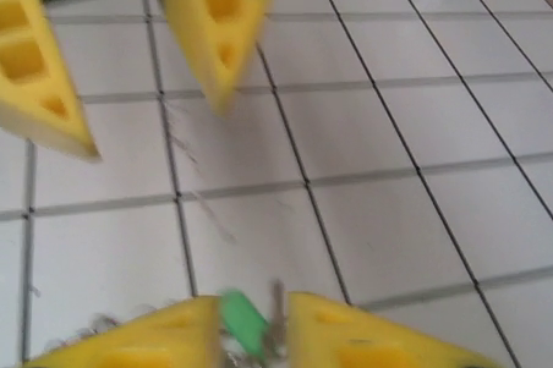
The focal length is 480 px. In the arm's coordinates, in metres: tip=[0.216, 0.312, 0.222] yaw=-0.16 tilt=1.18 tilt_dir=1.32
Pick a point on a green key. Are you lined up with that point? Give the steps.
Green key: pixel (242, 318)
Where the gripper would land, going straight down: below the picture
Error right in the picture ≈ 0.035 m
Error up in the picture ≈ 0.077 m
Picture right, in the arm's axes = (cos(yaw), sin(yaw)) = (cos(-0.16), sin(-0.16)) = (0.987, -0.159)
Picture up, in the arm's axes = (-sin(yaw), cos(yaw)) = (0.159, 0.987)
Move = error right × picture right + error up × picture up = 0.035 × (0.987, -0.159) + 0.077 × (0.159, 0.987) = (0.047, 0.070) m
New position = tip + move = (0.216, 0.312) + (0.047, 0.070) = (0.263, 0.382) m
Length of the move = √(0.047² + 0.070²) = 0.084 m
Lined up (within 0.02 m)? 0.084 ≥ 0.02, so no
